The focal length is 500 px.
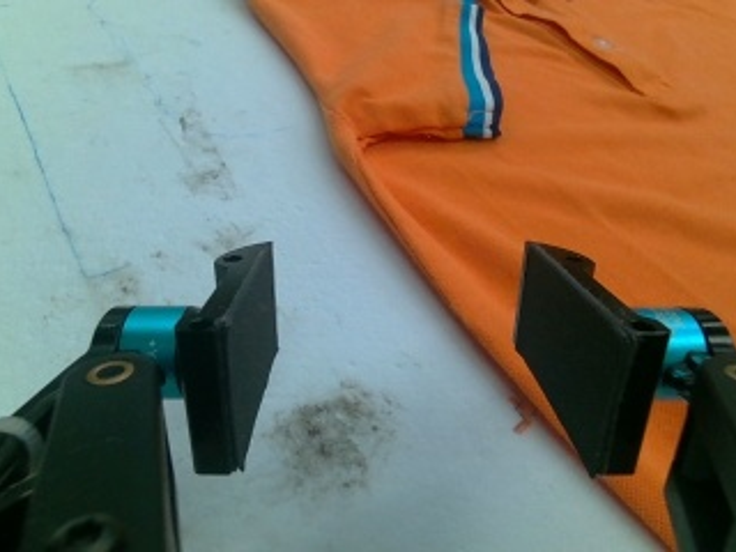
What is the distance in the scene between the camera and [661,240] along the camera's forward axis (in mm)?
202

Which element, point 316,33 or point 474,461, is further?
point 316,33

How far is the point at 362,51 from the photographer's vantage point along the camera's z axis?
0.265 metres

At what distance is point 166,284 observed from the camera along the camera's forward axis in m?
0.153

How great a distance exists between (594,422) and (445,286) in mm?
89

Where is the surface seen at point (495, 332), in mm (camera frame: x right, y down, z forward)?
(40, 18, 157)

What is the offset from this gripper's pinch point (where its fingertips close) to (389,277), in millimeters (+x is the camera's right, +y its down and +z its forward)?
(0, -6, 57)

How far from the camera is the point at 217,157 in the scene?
0.650ft

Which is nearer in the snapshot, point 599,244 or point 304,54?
point 599,244

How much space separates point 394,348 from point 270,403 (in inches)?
1.59

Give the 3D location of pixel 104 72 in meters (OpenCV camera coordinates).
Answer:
(-0.124, -0.096, 0.228)

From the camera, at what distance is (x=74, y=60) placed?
0.231m

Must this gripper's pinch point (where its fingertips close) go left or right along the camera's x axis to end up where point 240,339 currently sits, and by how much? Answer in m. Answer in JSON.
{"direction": "left", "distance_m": 0.027}

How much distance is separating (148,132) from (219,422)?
16.6 centimetres

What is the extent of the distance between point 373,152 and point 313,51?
8.5 centimetres

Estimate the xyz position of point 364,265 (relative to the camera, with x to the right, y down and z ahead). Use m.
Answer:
(-0.001, -0.004, 0.171)

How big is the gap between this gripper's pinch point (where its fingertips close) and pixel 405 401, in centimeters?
3.9

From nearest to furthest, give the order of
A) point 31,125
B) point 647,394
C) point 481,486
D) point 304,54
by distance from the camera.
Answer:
point 647,394
point 481,486
point 31,125
point 304,54

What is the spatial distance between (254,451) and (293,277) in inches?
2.32

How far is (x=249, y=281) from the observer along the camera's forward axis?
86 mm

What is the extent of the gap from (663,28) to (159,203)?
0.389 metres

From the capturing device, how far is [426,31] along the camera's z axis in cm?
29.1

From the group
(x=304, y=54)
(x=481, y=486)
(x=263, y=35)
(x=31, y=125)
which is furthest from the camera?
(x=263, y=35)

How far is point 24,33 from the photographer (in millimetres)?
241

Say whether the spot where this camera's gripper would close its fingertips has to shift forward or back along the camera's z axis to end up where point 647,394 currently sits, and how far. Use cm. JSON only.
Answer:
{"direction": "back", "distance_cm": 3.8}

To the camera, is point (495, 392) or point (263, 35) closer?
point (495, 392)

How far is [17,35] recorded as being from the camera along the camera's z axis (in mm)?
239
